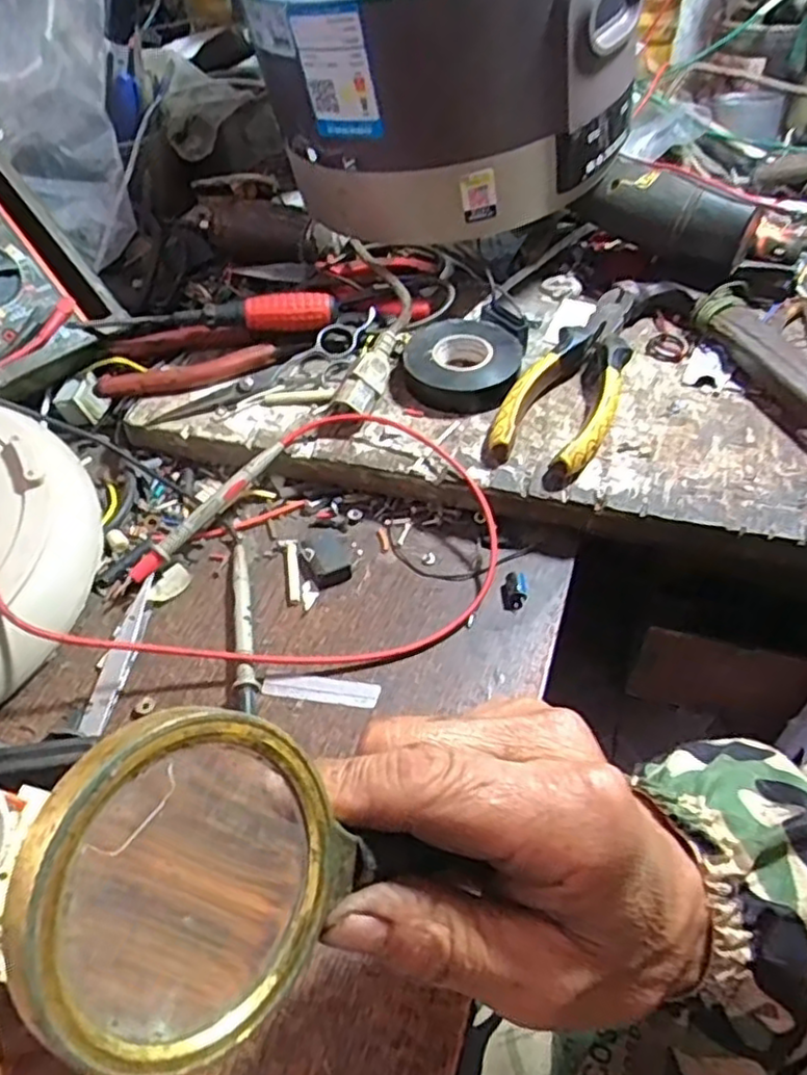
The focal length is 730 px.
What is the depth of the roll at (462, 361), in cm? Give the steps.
Edges: (402, 365), (521, 365)
Actual size parallel to the image plane ≈ 7.6 cm
Size in the image = 521 − 402 = 119 px
Depth = focal length × actual size / size in the image = 730 × 7.6 / 119 = 46.6 cm
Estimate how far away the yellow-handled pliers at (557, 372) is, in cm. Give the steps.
Edges: (632, 292), (488, 467)
Actual size parallel to the image plane ≈ 13.9 cm
Size in the image = √((632 − 488)² + (467 − 292)²) = 227 px
Depth = focal length × actual size / size in the image = 730 × 13.9 / 227 = 44.7 cm
